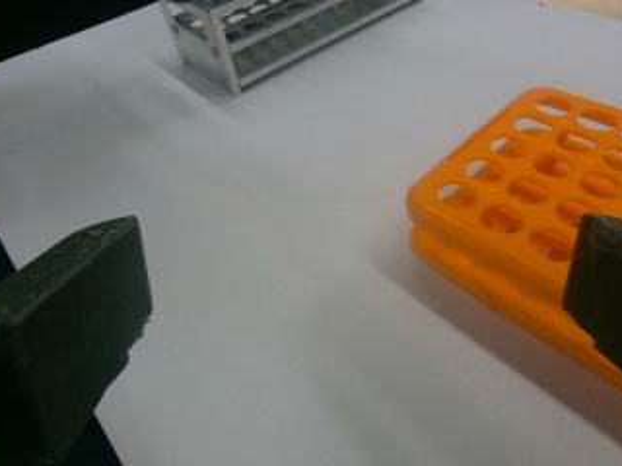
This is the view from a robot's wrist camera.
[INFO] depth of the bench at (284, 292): 22.7 cm
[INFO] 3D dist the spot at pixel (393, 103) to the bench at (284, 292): 18.5 cm
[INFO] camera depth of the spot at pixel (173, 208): 28.3 cm
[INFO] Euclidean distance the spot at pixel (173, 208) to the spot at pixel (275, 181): 6.9 cm
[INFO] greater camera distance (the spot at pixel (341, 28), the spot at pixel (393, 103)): The spot at pixel (341, 28)
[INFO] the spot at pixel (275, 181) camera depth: 28.7 cm
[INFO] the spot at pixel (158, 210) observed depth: 28.4 cm
